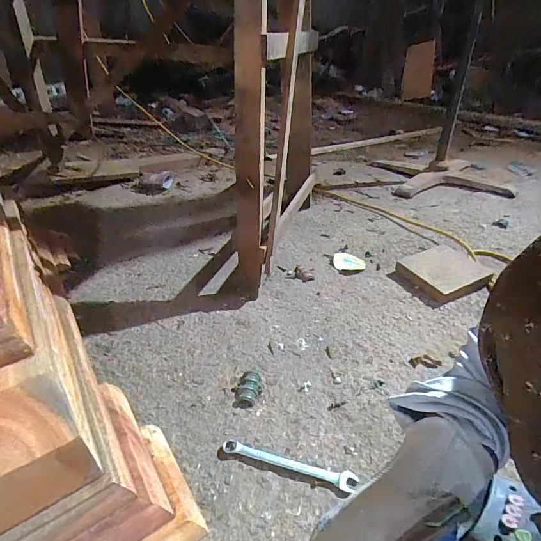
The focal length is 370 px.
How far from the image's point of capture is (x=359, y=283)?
2.769 ft

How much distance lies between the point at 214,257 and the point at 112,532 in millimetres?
656

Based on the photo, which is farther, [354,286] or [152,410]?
[354,286]

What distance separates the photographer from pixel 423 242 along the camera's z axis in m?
1.02

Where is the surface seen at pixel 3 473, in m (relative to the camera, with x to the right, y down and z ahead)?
(-0.219, 0.167, 0.305)

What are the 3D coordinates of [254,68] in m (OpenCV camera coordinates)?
(-0.026, -0.328, 0.603)

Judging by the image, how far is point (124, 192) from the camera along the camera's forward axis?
132.4 centimetres

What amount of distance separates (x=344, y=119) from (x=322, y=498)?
237.3 centimetres

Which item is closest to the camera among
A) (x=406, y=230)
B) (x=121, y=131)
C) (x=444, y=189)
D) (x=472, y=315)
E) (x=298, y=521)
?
(x=298, y=521)

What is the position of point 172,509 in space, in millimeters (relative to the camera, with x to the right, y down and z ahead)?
(-103, 250, 389)

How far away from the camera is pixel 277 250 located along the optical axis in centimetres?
96.9

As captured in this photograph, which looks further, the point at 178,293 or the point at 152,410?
the point at 178,293

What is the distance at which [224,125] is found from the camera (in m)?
2.13

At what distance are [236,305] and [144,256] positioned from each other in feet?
1.01

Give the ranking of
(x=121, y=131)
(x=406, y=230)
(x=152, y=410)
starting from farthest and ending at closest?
(x=121, y=131)
(x=406, y=230)
(x=152, y=410)

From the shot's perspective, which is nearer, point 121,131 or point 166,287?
point 166,287

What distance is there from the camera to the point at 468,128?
2.14m

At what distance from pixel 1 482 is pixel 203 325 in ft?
1.37

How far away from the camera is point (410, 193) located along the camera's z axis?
4.198ft

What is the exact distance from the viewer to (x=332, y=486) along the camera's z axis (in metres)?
0.47

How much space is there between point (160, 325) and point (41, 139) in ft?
3.08

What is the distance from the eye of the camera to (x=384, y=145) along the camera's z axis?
78.87 inches

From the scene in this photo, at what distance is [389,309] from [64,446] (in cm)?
61.6
